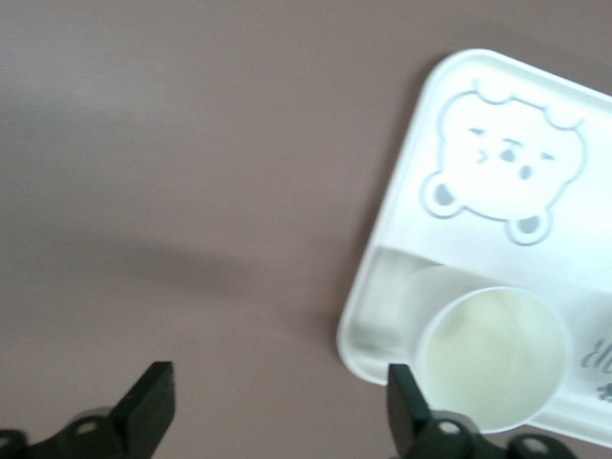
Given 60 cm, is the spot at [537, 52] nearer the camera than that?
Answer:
Yes.
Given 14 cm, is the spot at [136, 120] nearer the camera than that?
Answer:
No.
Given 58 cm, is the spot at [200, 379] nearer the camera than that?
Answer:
Yes.
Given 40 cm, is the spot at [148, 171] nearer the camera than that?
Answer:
Yes.
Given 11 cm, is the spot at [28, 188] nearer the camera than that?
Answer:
No.
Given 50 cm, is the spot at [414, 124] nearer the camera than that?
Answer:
Yes.
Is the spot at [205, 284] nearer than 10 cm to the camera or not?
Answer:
No.
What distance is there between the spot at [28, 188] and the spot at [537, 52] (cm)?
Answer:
33.0 cm.
